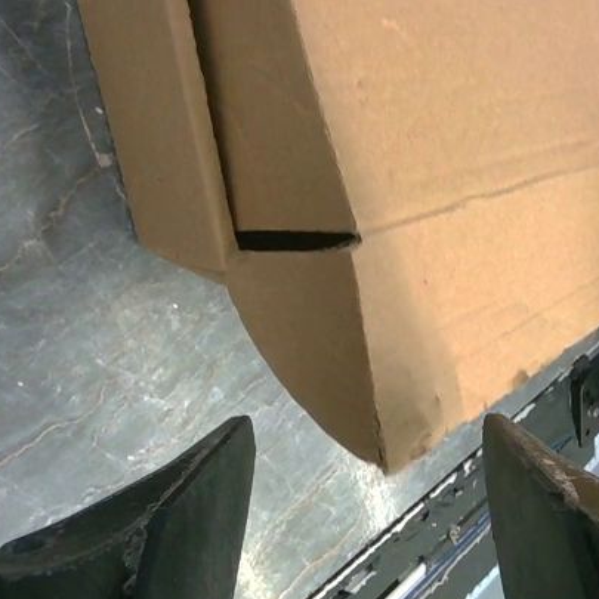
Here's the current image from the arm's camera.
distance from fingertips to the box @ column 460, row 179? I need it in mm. 67
